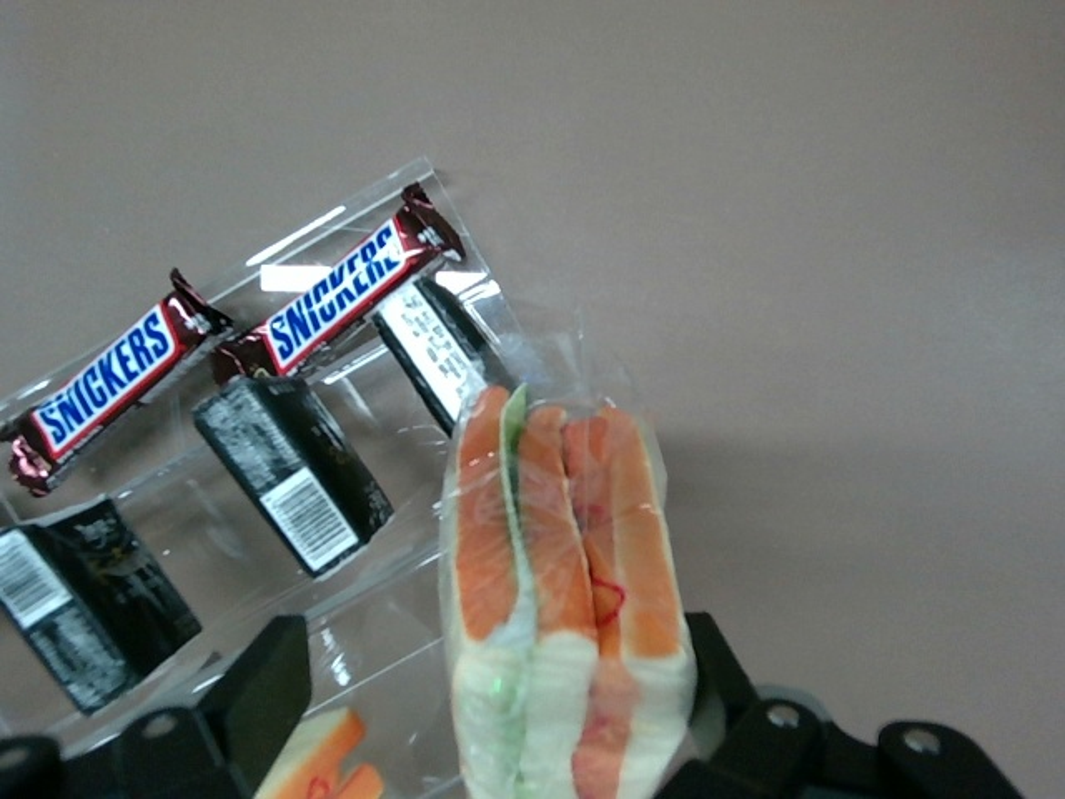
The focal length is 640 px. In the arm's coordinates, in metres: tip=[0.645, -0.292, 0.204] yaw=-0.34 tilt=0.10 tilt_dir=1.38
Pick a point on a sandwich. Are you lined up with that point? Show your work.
Sandwich: at (563, 615)
Where the gripper would land: (499, 620)
Error right in the picture ≈ 0.015 m
Error up in the picture ≈ 0.014 m
Picture right, in the arm's axes = (cos(yaw), sin(yaw)) = (cos(-0.34), sin(-0.34)) = (0.943, -0.333)
Picture up, in the arm's axes = (-sin(yaw), cos(yaw)) = (0.333, 0.943)
Move = error right × picture right + error up × picture up = 0.015 × (0.943, -0.333) + 0.014 × (0.333, 0.943) = (0.019, 0.008) m
Goal = tip + move = (0.645, -0.292) + (0.019, 0.008) = (0.664, -0.284) m
Distance to move = √(0.019² + 0.008²) = 0.021 m
Lined up (within 0.02 m)? 0.021 ≥ 0.02, so no
